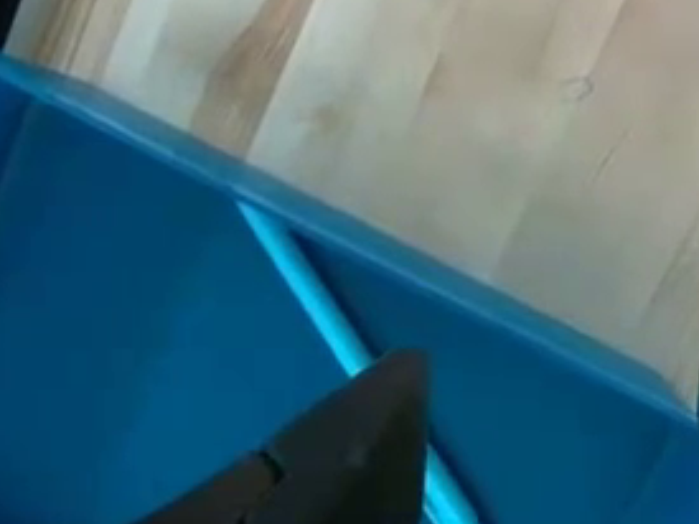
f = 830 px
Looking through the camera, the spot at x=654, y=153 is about 23 centimetres away.
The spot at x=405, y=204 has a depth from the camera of 26 centimetres.
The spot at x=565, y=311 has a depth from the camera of 24 centimetres.
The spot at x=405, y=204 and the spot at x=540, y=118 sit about 5 centimetres from each other.
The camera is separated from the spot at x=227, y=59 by 27 centimetres.
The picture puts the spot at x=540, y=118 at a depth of 24 centimetres.
